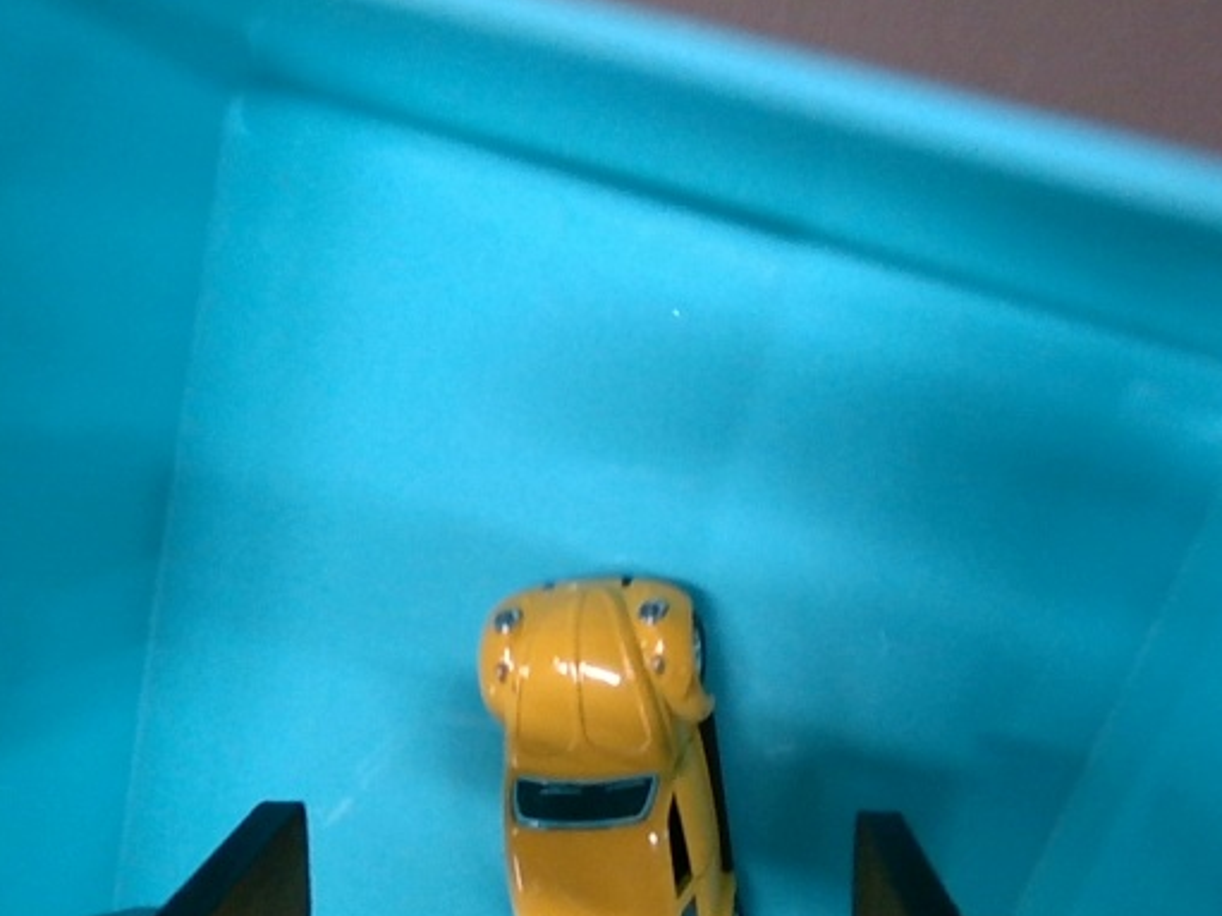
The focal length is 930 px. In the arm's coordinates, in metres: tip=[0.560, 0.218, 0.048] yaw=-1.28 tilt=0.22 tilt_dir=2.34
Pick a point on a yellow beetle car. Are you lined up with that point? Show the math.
Yellow beetle car: pixel (608, 828)
Where the gripper would land: (607, 810)
Error right in the image ≈ 0.000 m
Error up in the image ≈ -0.004 m
Image right, in the arm's axes = (cos(yaw), sin(yaw)) = (cos(-1.28), sin(-1.28)) = (0.287, -0.958)
Image up, in the arm's axes = (-sin(yaw), cos(yaw)) = (0.958, 0.287)
Move = error right × image right + error up × image up = 0.000 × (0.287, -0.958) + (-0.004) × (0.958, 0.287) = (-0.004, -0.001) m
Target = tip + move = (0.560, 0.218) + (-0.004, -0.001) = (0.556, 0.217) m
Distance to move = √((-0.004)² + (-0.001)²) = 0.004 m
Lined up (within 0.02 m)? 0.004 < 0.02, so yes
